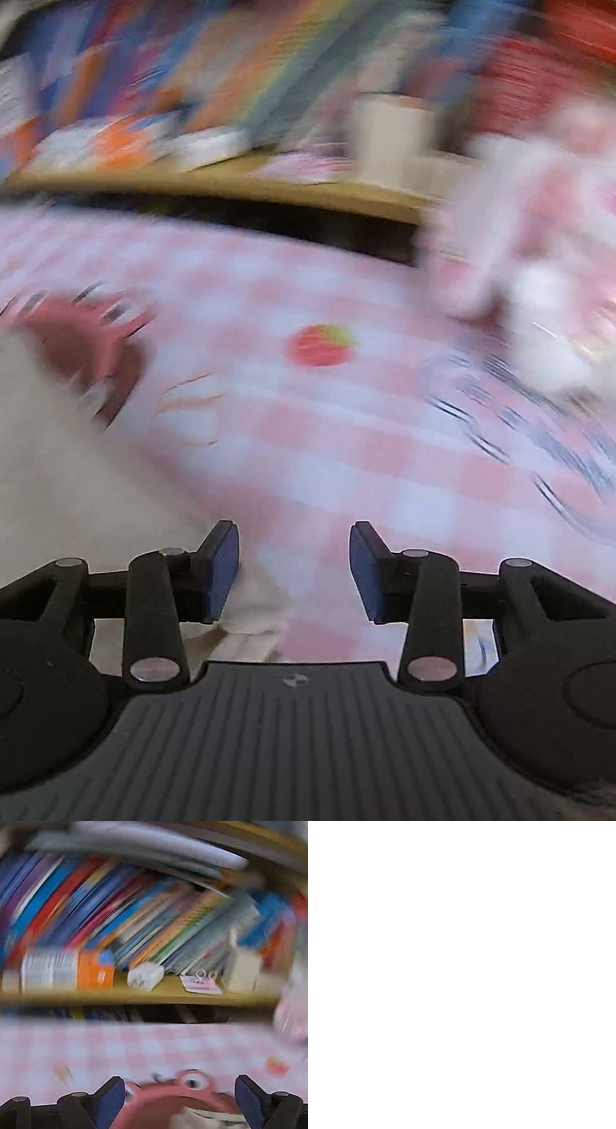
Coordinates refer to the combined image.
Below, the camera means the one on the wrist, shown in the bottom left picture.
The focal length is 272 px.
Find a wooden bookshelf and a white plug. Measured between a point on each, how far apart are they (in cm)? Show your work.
Wooden bookshelf: at (115, 993), depth ≈ 42.0 cm
White plug: at (145, 976), depth ≈ 43.7 cm
Difference across the image ≈ 5.5 cm
Depth difference = 43.7 - 42.0 = 1.7 cm
Straight-line distance = sqrt(difference across the image^2 + depth difference^2) = sqrt(5.5^2 + 1.7^2) = 5.8 cm
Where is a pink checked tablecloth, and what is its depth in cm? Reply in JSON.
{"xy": [34, 1052], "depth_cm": 33.3}
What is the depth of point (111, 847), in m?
0.30
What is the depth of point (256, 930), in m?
0.49
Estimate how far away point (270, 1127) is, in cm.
7.6
